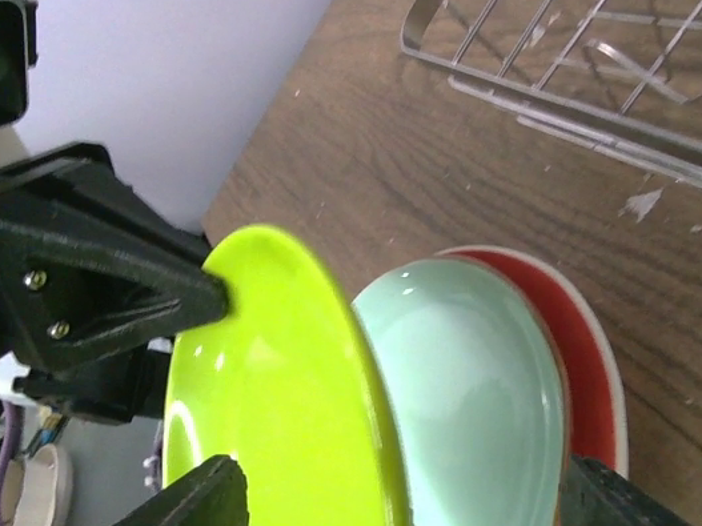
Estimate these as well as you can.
Q: Lateral avoidance of the lime-green plate at x=275, y=386: which direction should the gripper move?
A: Right
Q: Does the pale mint round plate at x=465, y=356 have to move farther from or closer to the camera to get to the lime-green plate at x=275, y=386?
A: Closer
Q: In the picture, is the pale mint round plate at x=465, y=356 further left or further right than the red round plate at x=598, y=405?
A: Left
